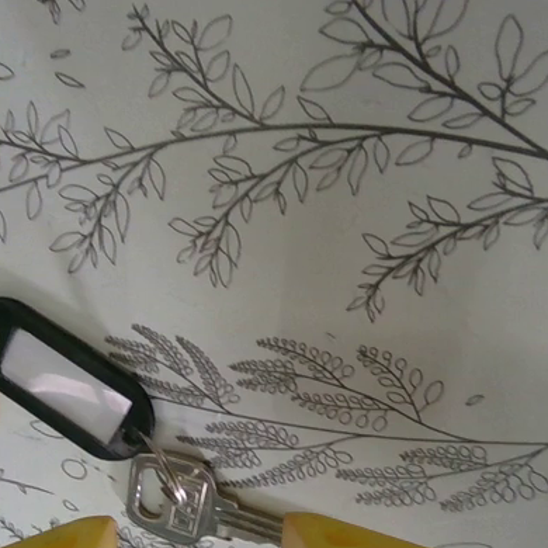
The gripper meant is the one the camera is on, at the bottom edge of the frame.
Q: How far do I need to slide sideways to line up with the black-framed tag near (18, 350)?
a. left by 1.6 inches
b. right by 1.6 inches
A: a
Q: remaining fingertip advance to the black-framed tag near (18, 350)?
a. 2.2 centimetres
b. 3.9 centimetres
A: b
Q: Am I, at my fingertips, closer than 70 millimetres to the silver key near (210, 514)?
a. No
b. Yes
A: b
